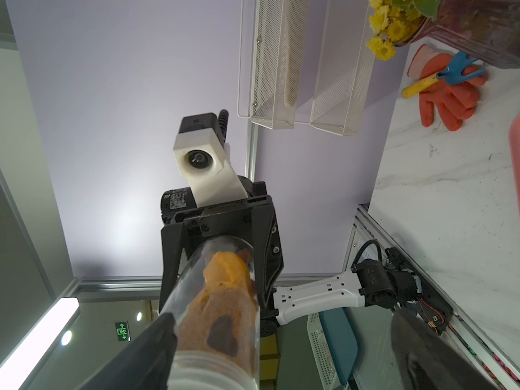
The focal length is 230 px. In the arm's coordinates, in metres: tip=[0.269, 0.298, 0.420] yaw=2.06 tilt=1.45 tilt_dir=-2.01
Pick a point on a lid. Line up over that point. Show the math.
Lid: at (215, 378)
Going straight down, the gripper lands: right of the image
Error right in the image ≈ -0.018 m
Error up in the image ≈ -0.020 m
Image right, in the arm's axes = (cos(yaw), sin(yaw)) = (cos(2.06), sin(2.06)) = (-0.470, 0.883)
Image up, in the arm's axes = (-sin(yaw), cos(yaw)) = (-0.883, -0.470)
Move = error right * image right + error up * image up = -0.018 * (-0.470, 0.883) + (-0.020) * (-0.883, -0.470) = (0.026, -0.006) m
New position = tip + move = (0.269, 0.298) + (0.026, -0.006) = (0.295, 0.292) m
Distance to move = sqrt(0.026^2 + (-0.006)^2) = 0.027 m
Lined up to begin with (within 0.02 m)? 0.027 >= 0.02, so no
